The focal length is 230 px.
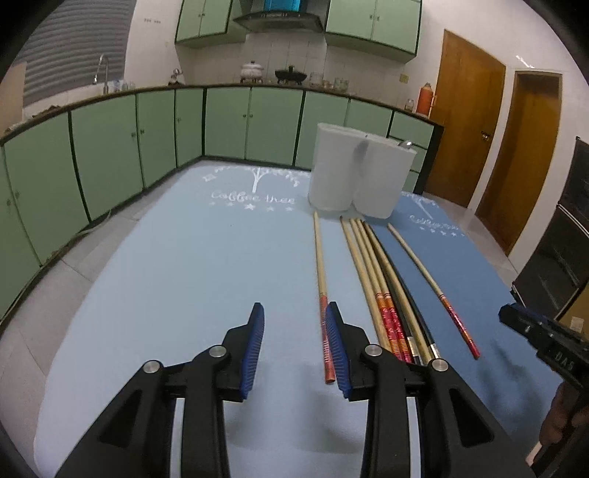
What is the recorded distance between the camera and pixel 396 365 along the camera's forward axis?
2.54 inches

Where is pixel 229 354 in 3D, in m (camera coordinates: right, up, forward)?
(-0.023, -0.037, 0.072)

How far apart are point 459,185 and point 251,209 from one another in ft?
9.189

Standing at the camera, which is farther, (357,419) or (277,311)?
(277,311)

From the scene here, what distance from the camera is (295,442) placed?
0.103m

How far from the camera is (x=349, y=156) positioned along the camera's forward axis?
285mm

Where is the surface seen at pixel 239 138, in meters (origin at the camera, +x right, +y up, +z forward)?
(-0.503, 1.031, 1.850)

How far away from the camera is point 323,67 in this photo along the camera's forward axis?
171.2 centimetres

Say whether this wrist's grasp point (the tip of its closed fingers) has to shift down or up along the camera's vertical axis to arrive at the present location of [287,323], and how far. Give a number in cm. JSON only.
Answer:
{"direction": "down", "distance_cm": 2.5}

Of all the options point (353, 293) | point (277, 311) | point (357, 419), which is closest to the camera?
point (357, 419)

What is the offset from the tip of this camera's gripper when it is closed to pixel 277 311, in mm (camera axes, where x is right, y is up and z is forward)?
(-14, -17, 54)

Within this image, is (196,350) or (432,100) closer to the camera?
(196,350)

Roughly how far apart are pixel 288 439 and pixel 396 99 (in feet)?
8.363

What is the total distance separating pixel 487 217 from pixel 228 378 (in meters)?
3.167

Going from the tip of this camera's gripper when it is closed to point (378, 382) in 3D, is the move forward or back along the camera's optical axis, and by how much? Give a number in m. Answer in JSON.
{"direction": "back", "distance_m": 0.072}

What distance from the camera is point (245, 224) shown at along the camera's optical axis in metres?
0.279

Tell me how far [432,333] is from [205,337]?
0.674 feet

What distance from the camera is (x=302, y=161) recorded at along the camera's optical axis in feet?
6.177

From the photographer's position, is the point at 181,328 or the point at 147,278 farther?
the point at 147,278

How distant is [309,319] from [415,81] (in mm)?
2552

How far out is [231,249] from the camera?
0.240 meters

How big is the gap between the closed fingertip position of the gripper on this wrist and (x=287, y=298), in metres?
0.068

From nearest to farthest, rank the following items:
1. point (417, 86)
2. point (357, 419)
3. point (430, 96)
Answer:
point (357, 419) → point (430, 96) → point (417, 86)

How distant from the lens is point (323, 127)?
276 millimetres

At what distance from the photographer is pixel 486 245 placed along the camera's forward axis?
4.978ft

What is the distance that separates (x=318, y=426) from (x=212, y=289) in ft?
0.471

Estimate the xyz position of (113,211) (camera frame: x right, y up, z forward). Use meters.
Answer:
(-1.215, 0.257, 1.139)
